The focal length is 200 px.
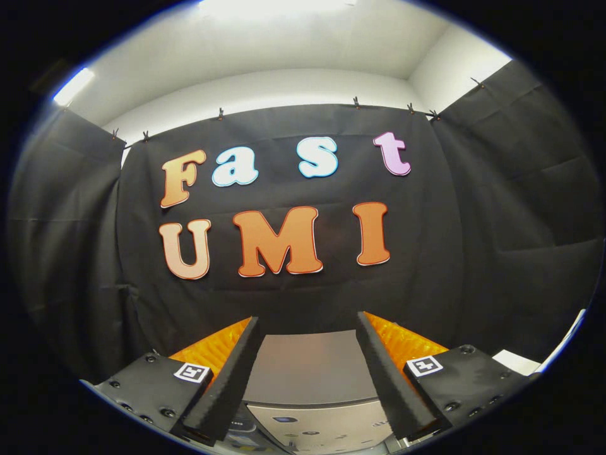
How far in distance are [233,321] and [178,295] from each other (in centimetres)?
33.2

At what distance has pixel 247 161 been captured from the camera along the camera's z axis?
36.92 inches

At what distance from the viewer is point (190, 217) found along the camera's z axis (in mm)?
904

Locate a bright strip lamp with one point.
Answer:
(73, 86)

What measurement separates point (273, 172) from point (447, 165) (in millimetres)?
994

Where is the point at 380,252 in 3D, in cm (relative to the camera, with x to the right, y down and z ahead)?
(35.8, 13.2, 88.9)

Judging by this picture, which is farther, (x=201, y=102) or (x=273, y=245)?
(x=201, y=102)

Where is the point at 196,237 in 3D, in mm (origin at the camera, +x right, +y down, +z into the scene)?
(-519, 53, 890)

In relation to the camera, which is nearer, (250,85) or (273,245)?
(273,245)

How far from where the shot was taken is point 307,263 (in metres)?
0.883

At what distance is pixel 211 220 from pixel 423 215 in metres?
1.049

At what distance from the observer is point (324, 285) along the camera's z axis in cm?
87.6

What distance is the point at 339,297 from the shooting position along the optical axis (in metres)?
0.869

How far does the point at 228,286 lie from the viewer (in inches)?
34.26

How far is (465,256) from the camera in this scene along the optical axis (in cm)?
82.3

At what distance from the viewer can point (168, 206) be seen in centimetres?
90.8

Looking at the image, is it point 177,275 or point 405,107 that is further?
point 405,107

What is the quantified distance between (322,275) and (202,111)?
4.482 ft
